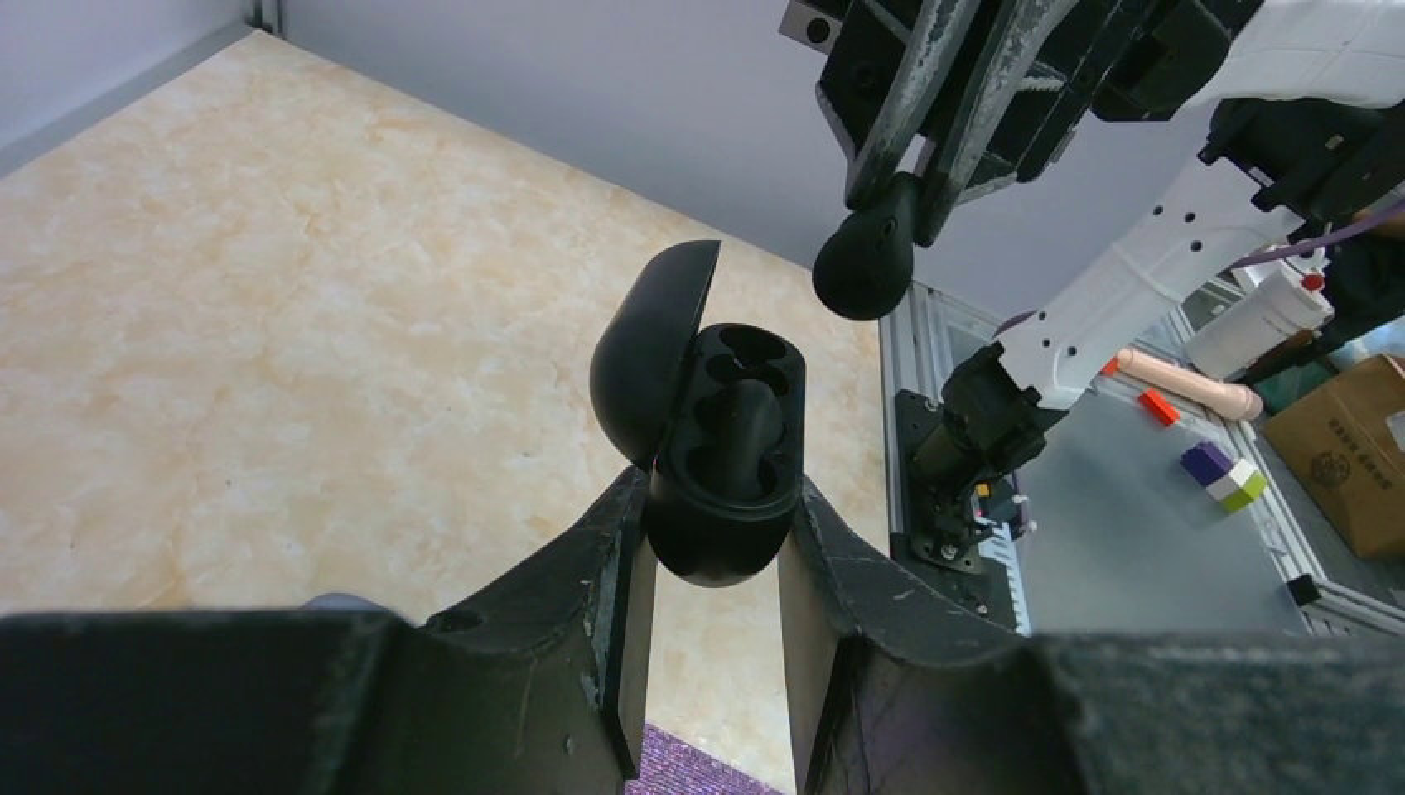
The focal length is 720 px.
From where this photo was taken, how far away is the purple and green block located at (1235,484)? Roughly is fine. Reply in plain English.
Maybe 0.83 m.
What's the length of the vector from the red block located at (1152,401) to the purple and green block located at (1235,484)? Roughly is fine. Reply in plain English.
My estimate is 0.14 m.
